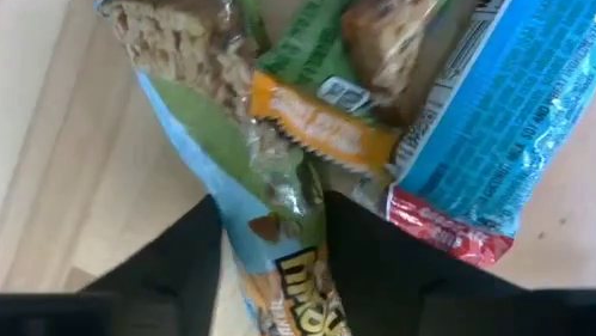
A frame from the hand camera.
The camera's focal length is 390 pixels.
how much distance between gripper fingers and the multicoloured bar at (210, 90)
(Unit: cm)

4.4 centimetres

